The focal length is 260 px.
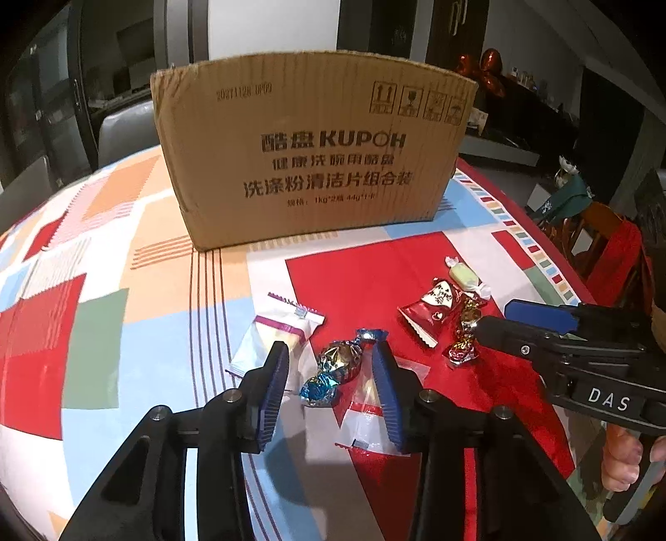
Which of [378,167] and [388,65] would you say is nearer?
[388,65]

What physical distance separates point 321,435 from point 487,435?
0.090 metres

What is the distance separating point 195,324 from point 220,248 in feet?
0.243

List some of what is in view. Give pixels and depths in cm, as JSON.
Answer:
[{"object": "blue sweet", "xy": [337, 366], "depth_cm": 13.5}]

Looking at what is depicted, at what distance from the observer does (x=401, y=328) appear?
0.169 meters

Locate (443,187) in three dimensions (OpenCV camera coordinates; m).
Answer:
(0.106, -0.090, 0.210)

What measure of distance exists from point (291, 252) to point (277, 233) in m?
0.021

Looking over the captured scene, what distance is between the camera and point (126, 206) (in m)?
0.251

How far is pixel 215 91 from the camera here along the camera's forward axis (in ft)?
0.344

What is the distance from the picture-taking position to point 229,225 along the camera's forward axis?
0.187 metres

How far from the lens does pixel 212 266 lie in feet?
0.634

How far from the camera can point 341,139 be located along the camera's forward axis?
0.154 metres

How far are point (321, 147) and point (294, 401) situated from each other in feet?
0.529

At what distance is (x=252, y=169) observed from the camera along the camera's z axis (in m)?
0.155

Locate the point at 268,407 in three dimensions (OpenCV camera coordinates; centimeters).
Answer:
(-2.2, 4.4, 8.1)

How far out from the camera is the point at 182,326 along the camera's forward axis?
0.158m

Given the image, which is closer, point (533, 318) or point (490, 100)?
point (533, 318)

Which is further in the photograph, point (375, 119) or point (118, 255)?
point (118, 255)
